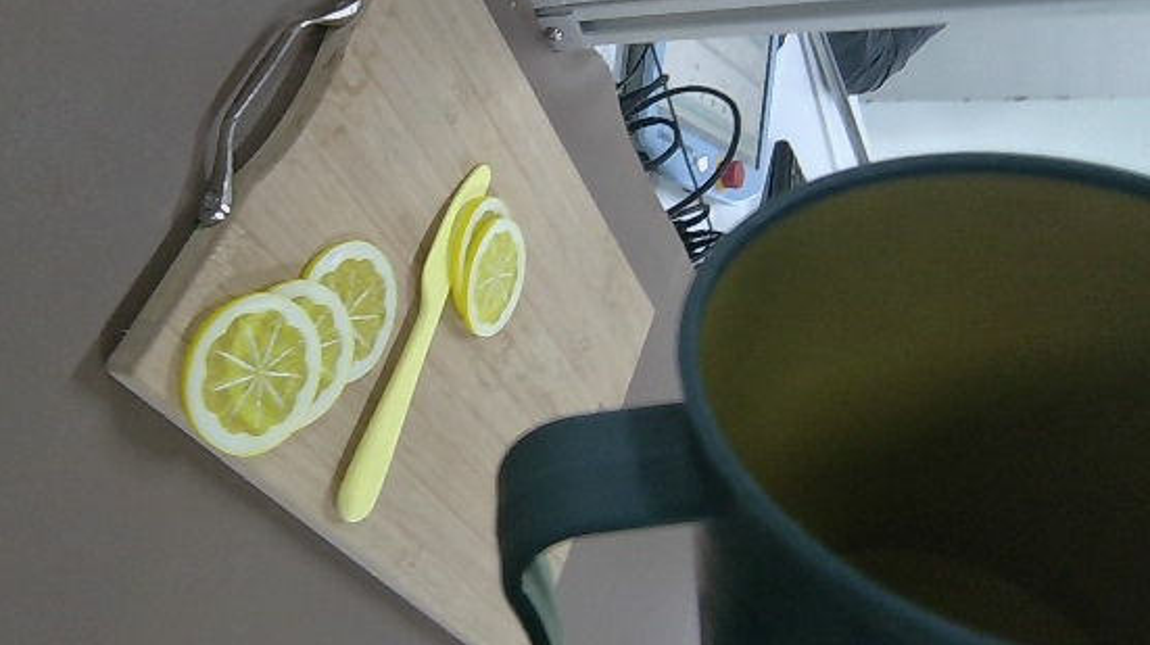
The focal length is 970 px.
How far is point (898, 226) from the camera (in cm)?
13.1
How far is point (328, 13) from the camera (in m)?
0.392
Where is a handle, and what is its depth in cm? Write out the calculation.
Location: (364, 481)
Opposite edges: (346, 518), (443, 300)
Size in the image = sqrt((443 - 346)**2 + (518 - 300)**2) = 239 px
Physical size ~ 10.1 cm
Distance from the camera = focal length * physical size / size in the image = 970 * 10.1 / 239 = 41.0 cm
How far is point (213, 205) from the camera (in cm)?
35.0
